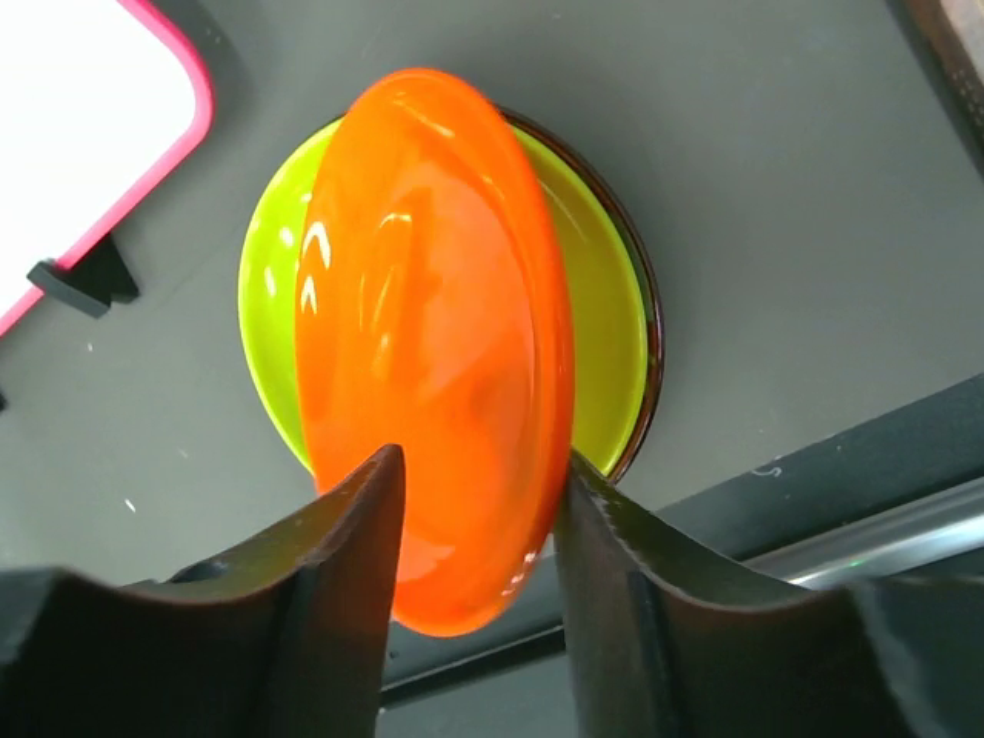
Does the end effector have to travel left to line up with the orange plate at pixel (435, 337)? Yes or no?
Yes.
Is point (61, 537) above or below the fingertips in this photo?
Below.
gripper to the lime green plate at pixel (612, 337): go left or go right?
right
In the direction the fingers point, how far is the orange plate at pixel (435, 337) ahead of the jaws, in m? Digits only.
0.038
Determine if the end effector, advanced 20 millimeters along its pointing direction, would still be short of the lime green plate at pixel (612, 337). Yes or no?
Yes.
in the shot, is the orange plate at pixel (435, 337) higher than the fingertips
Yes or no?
Yes.
